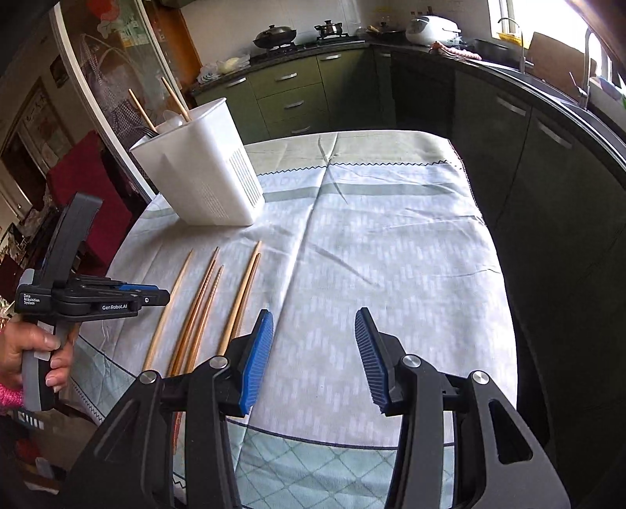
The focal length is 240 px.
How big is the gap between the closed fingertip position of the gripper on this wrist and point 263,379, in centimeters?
9.9

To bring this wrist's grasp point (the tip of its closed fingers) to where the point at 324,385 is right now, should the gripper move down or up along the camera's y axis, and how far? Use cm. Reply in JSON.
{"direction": "down", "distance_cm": 6.6}

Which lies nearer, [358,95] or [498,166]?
[498,166]

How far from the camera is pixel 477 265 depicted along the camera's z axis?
200 mm

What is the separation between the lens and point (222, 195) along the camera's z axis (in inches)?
10.33

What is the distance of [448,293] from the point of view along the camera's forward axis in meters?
0.195

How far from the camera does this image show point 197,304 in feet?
0.816

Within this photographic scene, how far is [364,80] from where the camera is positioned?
1327 millimetres

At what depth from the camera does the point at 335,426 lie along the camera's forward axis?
0.505 feet

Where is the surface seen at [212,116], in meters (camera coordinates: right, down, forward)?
(-0.097, -0.140, 0.193)

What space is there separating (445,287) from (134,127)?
1.252m

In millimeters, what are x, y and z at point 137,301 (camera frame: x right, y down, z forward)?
(-156, 38, 174)

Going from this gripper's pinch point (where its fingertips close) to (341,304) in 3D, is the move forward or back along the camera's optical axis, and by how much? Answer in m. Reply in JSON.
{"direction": "forward", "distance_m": 0.086}

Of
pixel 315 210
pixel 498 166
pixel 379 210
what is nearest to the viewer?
pixel 379 210

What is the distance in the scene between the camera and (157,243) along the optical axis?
0.343 m

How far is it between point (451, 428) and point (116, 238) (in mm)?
1368

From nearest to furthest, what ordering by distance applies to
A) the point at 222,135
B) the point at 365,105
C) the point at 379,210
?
the point at 222,135 → the point at 379,210 → the point at 365,105

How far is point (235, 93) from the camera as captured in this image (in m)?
1.300

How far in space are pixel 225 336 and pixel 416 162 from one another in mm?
337

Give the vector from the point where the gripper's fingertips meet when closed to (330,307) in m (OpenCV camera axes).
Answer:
(0.017, 0.008, 0.087)

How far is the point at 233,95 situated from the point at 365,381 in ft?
5.739

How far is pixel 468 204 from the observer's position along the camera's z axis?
24.6 centimetres

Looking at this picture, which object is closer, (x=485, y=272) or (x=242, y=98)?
(x=485, y=272)

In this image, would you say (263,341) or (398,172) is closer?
(263,341)

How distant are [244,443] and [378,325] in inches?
6.16

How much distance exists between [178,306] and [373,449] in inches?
10.07

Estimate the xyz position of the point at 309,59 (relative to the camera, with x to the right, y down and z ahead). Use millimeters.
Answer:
(-11, -1299, 1180)
